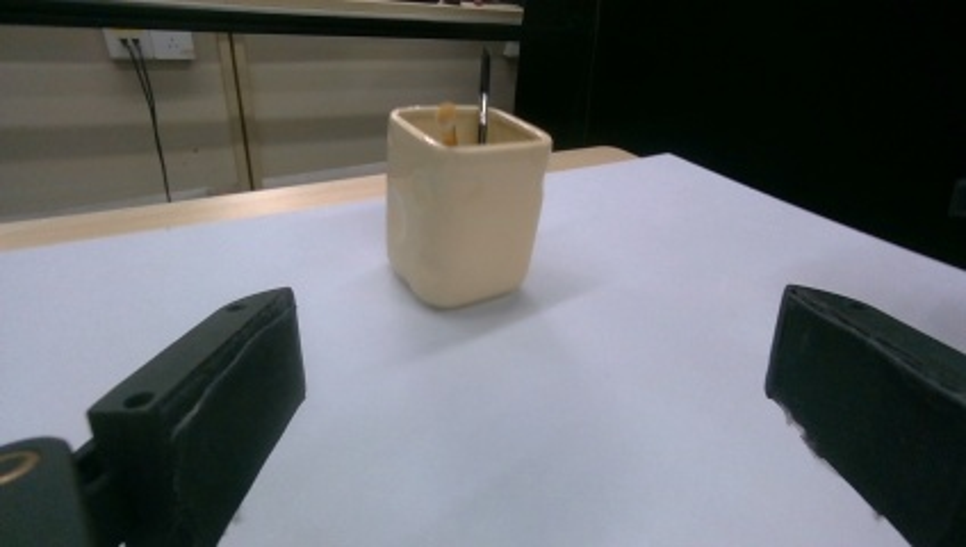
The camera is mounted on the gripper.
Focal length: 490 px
**Question:** Hey, how wide's the cup?
**Answer:** Around 0.097 metres.

**Question:** I want to know how far the cup is from the camera.
**Answer:** Around 0.271 metres.

